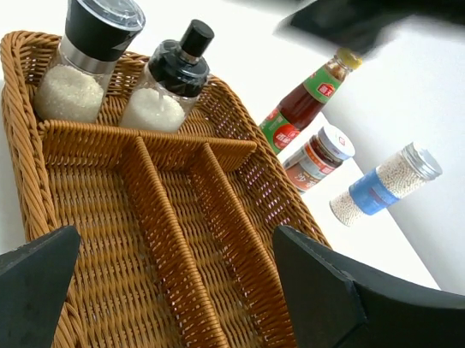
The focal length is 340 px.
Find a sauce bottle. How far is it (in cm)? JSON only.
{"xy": [296, 110], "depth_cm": 44.3}
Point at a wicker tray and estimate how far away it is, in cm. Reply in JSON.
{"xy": [175, 311], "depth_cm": 27.2}
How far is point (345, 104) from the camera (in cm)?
82.1
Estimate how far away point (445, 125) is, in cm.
64.4
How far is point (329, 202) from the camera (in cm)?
55.8
